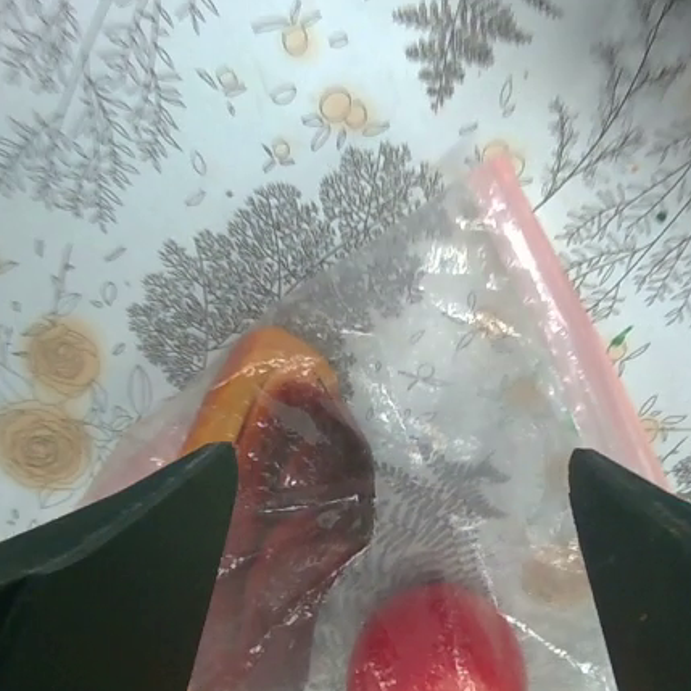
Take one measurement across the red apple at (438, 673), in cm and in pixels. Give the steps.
Actual span ≈ 7.2 cm
Opposite edges: (348, 673), (525, 673)
Apparent span = 525 - 348 = 177 px
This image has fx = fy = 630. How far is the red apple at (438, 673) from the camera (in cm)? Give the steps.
Distance = focal length * actual span / apparent span = 630 * 7.2 / 177 = 25.6 cm
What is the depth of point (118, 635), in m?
0.091
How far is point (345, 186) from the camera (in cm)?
22.9
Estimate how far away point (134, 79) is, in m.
0.211
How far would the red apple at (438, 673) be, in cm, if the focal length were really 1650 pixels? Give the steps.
Distance = focal length * actual span / apparent span = 1650 * 7.2 / 177 = 67.1 cm
